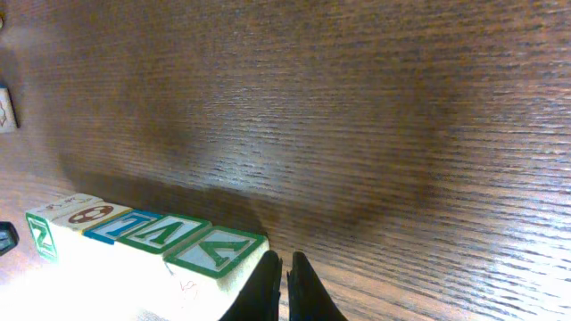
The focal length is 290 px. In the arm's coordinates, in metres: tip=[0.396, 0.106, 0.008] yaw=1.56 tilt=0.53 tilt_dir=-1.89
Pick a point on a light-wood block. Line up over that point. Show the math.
Light-wood block: pixel (211, 266)
Going straight down, the gripper lands at: (303, 243)
Gap right in the image ≈ -0.023 m
Gap up in the image ≈ -0.002 m
Image right, in the arm's axes = (cos(yaw), sin(yaw)) = (cos(1.56), sin(1.56)) = (0.011, 1.000)
Image up, in the arm's axes = (-sin(yaw), cos(yaw)) = (-1.000, 0.011)
Move = gap right * image right + gap up * image up = -0.023 * (0.011, 1.000) + (-0.002) * (-1.000, 0.011) = (0.002, -0.023) m
Goal = tip + move = (0.396, 0.106) + (0.002, -0.023) = (0.398, 0.083) m
Length of the move = sqrt(0.002^2 + (-0.023)^2) = 0.023 m
Lined up before moving (within 0.02 m)? 0.023 >= 0.02, so no
